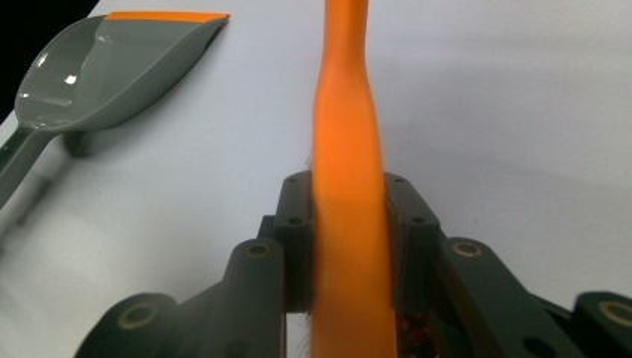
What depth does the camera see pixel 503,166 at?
Relative to the camera, pixel 503,166 sits at a depth of 0.139 meters.
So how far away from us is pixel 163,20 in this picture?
The depth of pixel 163,20 is 0.294 meters.
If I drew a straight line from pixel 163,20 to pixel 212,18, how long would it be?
The straight-line distance between pixel 163,20 and pixel 212,18 is 0.072 meters.
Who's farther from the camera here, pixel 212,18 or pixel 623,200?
Comparing pixel 623,200 and pixel 212,18, the more distant object is pixel 212,18.
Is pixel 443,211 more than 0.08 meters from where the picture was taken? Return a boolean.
true
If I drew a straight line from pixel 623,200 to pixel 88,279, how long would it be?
Going straight from pixel 623,200 to pixel 88,279 covers 0.281 meters.
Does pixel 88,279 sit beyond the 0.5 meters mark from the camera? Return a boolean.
false
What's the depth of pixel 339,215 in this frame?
Relative to the camera, pixel 339,215 sits at a depth of 0.085 meters.
